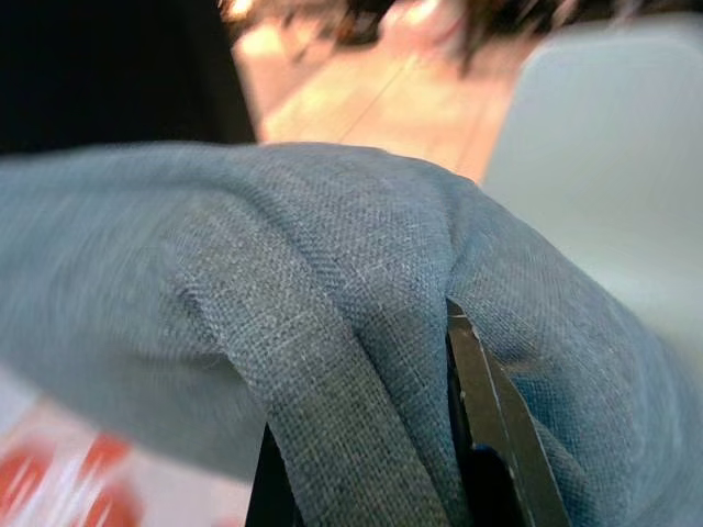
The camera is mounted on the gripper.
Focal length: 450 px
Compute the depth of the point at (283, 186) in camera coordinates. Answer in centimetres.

8.5

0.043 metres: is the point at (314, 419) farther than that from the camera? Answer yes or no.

Yes

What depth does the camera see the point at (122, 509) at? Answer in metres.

0.331

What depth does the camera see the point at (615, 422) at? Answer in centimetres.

9.2

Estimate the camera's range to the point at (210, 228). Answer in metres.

0.081

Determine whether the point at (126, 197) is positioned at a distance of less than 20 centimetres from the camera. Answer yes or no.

Yes

